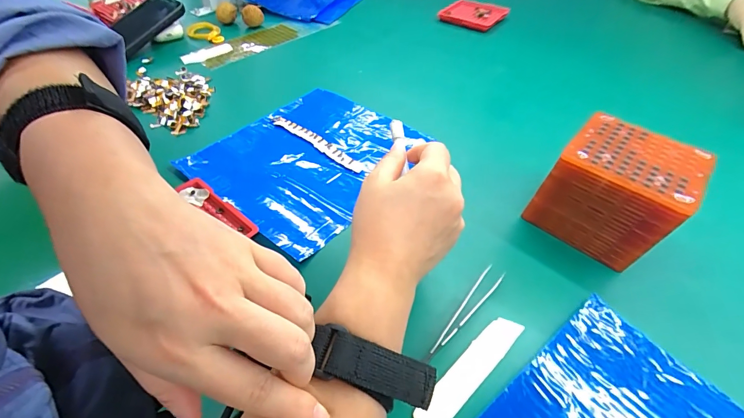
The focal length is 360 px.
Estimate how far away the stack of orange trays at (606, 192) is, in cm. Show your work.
Edges: (568, 143), (693, 215)
True span ≈ 12.3 cm
Span in the image = sqrt((693 - 568)^2 + (215 - 143)^2) = 144 px
Distance from the camera = focal length * true span / span in the image = 360 * 12.3 / 144 = 30.8 cm
